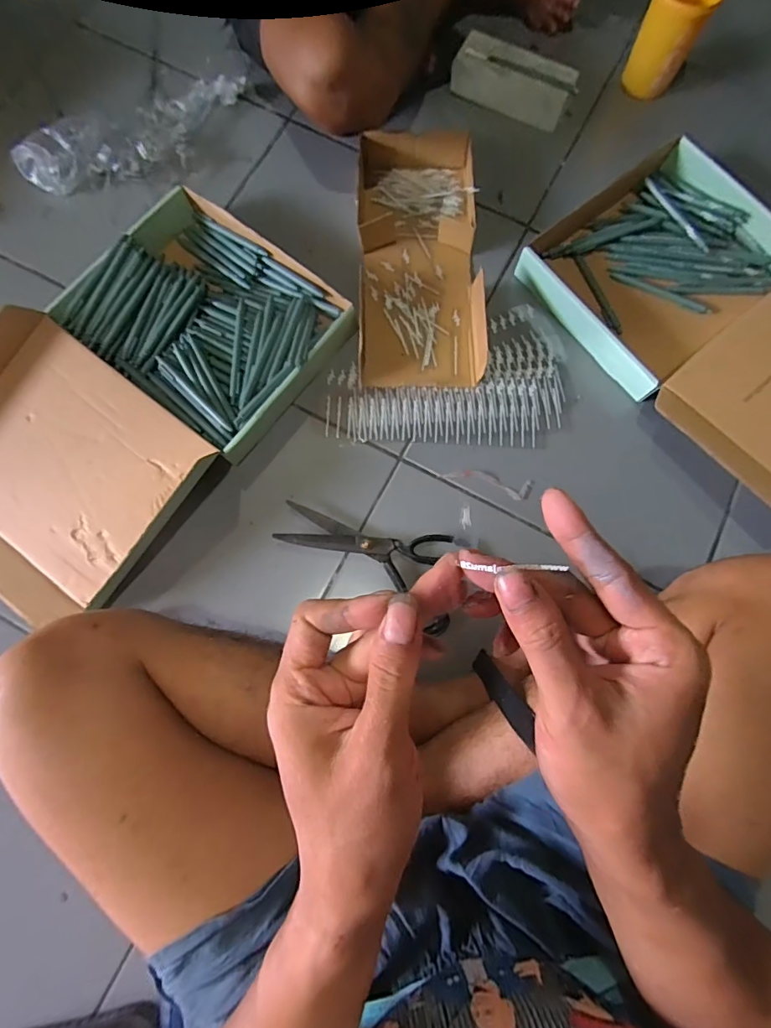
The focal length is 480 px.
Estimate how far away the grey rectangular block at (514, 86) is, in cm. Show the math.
Endpoints: (454, 57), (568, 103)
True span ≈ 18.2 cm
Span in pixels = √((568 - 454)² + (103 - 57)²) = 123 px
Distance from the camera = focal length × true span / span in pixels = 480 × 18.2 / 123 = 71.0 cm
